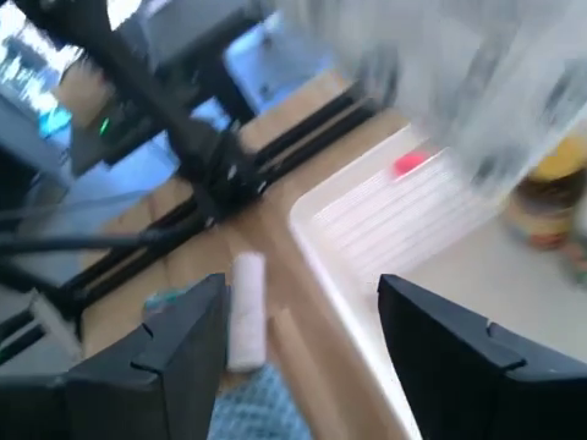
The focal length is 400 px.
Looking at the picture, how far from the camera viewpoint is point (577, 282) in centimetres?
43.2

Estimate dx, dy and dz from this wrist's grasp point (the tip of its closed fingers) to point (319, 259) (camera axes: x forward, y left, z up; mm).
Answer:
(253, -19, -17)

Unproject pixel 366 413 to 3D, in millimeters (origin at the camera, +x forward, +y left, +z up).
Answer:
(451, -81, -218)

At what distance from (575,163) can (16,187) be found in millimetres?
3049

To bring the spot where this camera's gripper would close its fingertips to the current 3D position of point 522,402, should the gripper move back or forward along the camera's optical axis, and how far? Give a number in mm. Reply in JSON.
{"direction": "back", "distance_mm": 53}

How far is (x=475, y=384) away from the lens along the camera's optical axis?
0.218ft

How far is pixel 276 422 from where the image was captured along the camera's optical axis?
0.46 m

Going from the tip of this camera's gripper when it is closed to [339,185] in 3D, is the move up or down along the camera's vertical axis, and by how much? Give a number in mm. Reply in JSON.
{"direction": "up", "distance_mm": 51}

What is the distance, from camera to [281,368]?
1.694 feet

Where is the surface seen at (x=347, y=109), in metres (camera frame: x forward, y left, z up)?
(0.712, -0.096, 0.196)

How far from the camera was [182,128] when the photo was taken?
56.7cm

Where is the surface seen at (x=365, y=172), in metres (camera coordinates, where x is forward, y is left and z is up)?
(0.373, -0.066, 0.043)

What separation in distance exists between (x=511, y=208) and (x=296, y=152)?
0.36 metres

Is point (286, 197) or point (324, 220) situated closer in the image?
point (324, 220)

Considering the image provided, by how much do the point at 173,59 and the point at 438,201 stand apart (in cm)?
64.1

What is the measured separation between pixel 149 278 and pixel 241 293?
0.24 metres

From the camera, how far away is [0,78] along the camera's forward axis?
113.20 inches

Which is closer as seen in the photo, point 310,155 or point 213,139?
point 213,139

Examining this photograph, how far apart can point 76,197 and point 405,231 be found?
102.03 inches

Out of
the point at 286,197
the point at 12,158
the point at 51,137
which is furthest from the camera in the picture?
the point at 51,137

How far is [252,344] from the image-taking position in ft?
1.68

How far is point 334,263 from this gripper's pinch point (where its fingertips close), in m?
0.32

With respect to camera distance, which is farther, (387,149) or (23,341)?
(23,341)

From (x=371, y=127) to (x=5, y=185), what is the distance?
8.951 ft

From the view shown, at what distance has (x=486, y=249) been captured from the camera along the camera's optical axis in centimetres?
49.0

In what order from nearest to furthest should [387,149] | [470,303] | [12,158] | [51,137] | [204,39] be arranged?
[387,149], [470,303], [204,39], [12,158], [51,137]

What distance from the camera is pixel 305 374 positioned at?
50.1 centimetres
